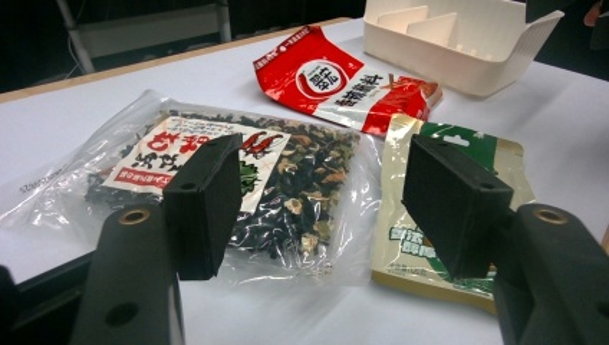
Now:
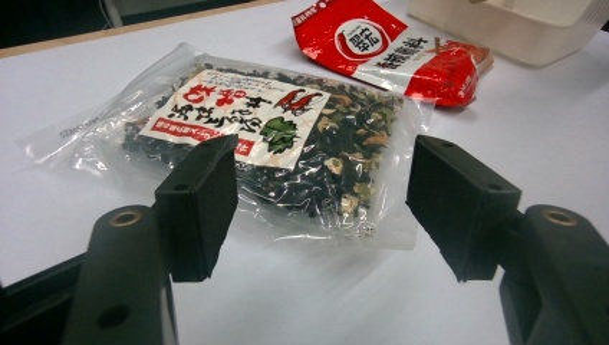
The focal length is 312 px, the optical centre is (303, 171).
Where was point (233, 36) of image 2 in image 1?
[199, 80]
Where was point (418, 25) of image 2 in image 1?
[374, 62]
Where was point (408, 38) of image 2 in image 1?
[365, 75]
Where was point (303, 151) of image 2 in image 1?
[264, 194]
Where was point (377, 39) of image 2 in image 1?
[336, 78]
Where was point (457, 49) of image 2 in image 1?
[409, 84]
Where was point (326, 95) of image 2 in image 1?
[287, 136]
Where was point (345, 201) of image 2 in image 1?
[305, 240]
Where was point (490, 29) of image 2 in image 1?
[437, 65]
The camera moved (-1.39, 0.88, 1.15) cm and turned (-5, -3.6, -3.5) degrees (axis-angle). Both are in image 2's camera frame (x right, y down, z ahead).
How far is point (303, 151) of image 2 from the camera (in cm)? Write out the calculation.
Same point in image 1: (264, 194)
Lens distortion: small
Without the rotation = (264, 194) rotated by (5, 3.6, 3.5) degrees = (283, 165)
Parallax in x = 283 - 303 = -20 px
Pixels from centre = 283 - 303 = -20 px
Depth = (focal length · move right - pixels from centre · move ahead) / parallax = (312 · (-1.39) - (-20) · 1.15) / (-20) = (-433.68 - (-23)) / (-20) = -410.68 / (-20) = 20.5 cm
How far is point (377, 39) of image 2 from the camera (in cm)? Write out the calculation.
Same point in image 1: (336, 78)
Lens distortion: small
Without the rotation = (336, 78) rotated by (5, 3.6, 3.5) degrees = (364, 49)
Parallax in x = 364 - 377 = -13 px
Pixels from centre = 364 - 303 = 61 px
Depth = (focal length · move right - pixels from centre · move ahead) / parallax = (312 · (-1.39) - 61 · 1.15) / (-13) = (-433.68 - 70.15) / (-13) = -503.83 / (-13) = 38.8 cm
